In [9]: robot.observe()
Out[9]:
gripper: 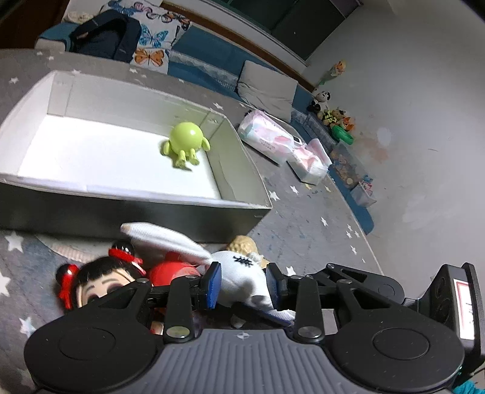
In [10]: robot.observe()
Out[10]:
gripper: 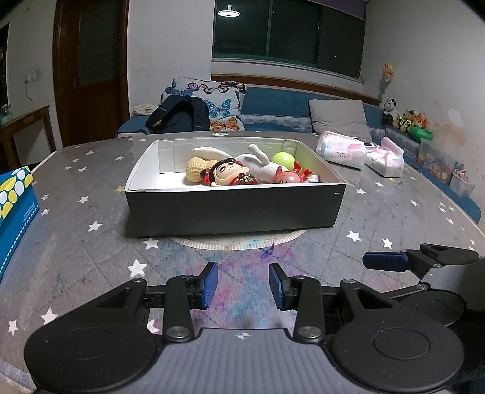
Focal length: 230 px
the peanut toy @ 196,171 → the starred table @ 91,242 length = 20.4 cm
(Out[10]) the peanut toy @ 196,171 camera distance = 36.9 cm
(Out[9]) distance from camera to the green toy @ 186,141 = 28.5 cm
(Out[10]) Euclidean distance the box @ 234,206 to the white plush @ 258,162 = 13.5 cm
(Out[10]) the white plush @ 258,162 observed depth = 37.0 cm
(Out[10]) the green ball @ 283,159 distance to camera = 39.5 cm
